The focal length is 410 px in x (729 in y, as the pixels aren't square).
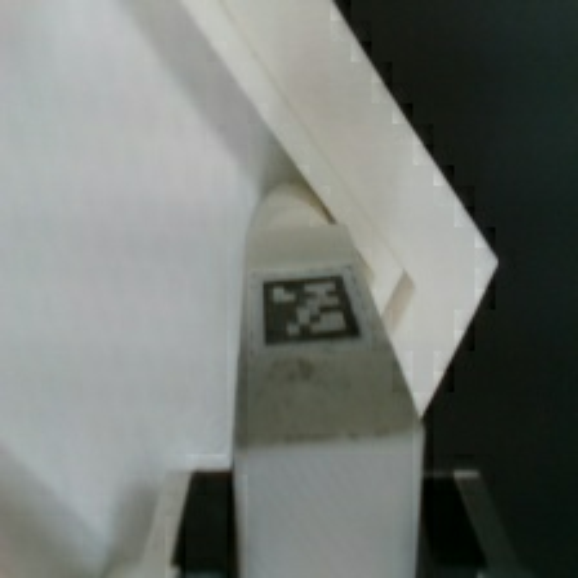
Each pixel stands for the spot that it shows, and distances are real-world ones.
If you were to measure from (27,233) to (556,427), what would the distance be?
0.734ft

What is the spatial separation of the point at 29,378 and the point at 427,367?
15.3 centimetres

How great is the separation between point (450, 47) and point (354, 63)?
0.05m

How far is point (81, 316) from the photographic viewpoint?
6.26 inches

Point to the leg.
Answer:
[323, 362]

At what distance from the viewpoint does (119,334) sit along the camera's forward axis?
0.16 meters

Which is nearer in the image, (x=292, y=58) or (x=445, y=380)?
(x=292, y=58)

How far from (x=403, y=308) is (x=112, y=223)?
0.11 meters

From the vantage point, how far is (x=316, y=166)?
0.13 m

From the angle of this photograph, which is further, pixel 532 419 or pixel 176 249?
pixel 532 419

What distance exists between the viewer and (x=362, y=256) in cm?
13.3

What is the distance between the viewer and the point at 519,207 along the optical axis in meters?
0.16

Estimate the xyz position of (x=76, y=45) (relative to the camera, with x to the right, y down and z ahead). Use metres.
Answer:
(-0.075, -0.047, 0.142)

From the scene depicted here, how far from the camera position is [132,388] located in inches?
6.50

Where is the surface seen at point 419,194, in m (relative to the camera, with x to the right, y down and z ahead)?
(0.040, -0.016, 0.130)

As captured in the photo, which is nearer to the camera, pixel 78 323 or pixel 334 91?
pixel 334 91

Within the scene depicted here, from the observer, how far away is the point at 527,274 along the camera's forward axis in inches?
6.65

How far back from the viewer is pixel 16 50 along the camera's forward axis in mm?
141
